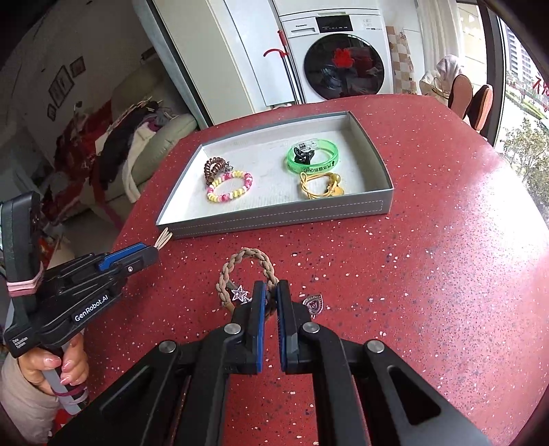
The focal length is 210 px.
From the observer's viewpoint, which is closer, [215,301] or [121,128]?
[215,301]

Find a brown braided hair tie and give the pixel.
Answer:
(247,262)

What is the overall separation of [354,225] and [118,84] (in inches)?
104.72

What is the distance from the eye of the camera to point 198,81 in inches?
34.16

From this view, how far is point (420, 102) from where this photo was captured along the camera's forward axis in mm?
339

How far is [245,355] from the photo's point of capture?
0.063 meters

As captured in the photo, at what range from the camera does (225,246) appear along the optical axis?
0.811ft

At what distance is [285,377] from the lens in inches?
5.62

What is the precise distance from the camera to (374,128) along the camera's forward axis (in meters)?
0.311

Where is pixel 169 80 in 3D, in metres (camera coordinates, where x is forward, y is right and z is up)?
(1.081, -0.704, 1.091)

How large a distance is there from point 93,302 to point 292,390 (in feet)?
0.541

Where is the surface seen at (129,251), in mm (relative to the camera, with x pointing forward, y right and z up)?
(186, -145, -19)

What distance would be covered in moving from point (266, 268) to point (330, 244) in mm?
94

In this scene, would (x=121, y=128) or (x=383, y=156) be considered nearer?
(x=383, y=156)

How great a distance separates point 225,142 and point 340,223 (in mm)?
277

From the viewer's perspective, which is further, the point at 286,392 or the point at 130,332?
the point at 130,332

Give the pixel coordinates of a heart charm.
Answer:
[313, 304]

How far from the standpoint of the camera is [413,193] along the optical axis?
20.9 centimetres

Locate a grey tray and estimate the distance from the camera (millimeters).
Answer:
(274, 220), 229 millimeters

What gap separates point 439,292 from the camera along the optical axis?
13.9 centimetres
